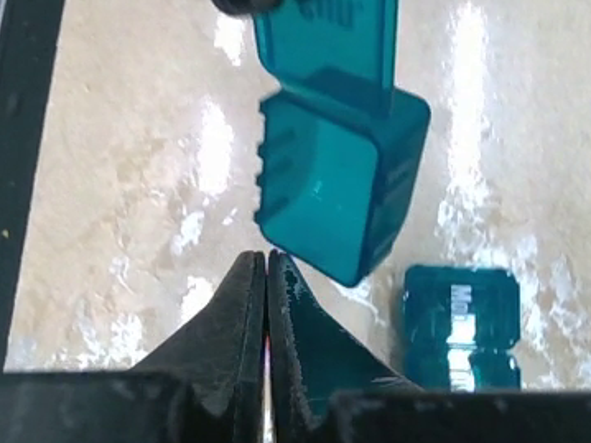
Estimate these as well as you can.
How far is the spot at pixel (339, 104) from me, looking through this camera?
112 mm.

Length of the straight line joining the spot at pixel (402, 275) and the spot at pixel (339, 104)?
154 mm.

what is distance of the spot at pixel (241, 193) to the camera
268 mm.

